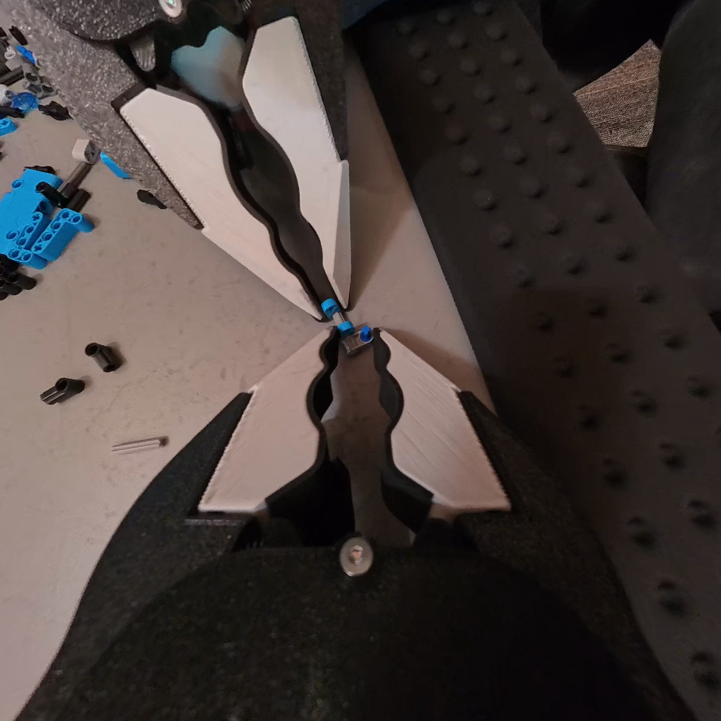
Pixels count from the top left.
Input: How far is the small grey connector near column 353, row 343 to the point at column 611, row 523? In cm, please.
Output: The real-world distance between the small grey connector near column 353, row 343 and the point at column 611, row 523 is approximately 12.6 cm.
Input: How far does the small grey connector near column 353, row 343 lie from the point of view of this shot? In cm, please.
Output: From the lens, the small grey connector near column 353, row 343 is about 15.1 cm away.
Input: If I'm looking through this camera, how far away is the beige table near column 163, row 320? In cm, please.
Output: From the lens, the beige table near column 163, row 320 is about 16.4 cm away.
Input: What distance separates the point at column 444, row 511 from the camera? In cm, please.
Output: The point at column 444, row 511 sits 6.4 cm from the camera.
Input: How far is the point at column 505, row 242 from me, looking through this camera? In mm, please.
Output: Seen from the camera, the point at column 505, row 242 lies at a depth of 144 mm.
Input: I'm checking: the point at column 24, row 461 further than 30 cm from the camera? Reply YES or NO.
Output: NO
